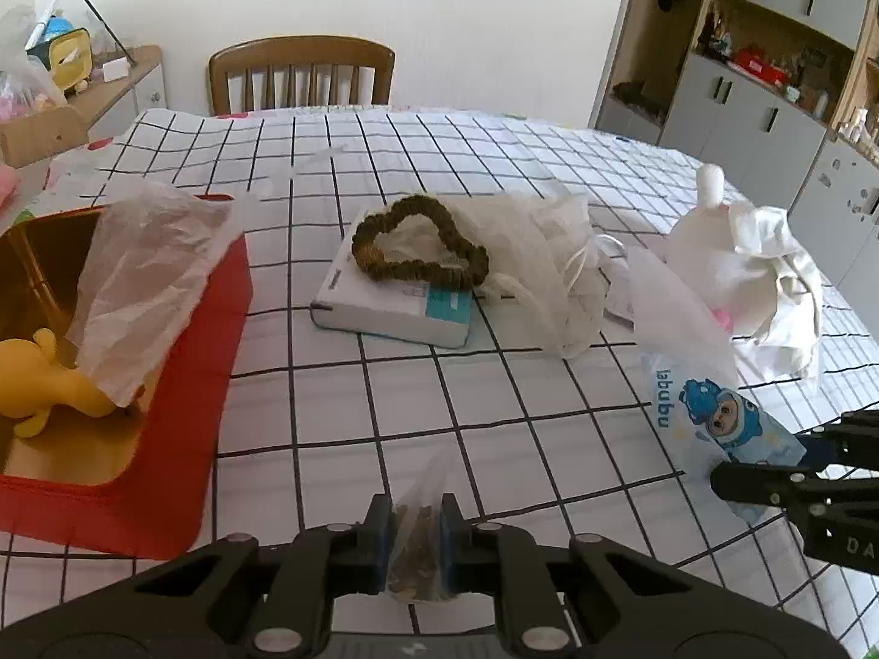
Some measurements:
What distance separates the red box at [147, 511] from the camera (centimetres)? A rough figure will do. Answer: 14cm
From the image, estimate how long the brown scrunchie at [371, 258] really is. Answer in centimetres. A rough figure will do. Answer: 8cm
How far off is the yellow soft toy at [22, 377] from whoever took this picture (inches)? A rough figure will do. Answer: 7in
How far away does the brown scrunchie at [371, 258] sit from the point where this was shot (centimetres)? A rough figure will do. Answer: 25cm
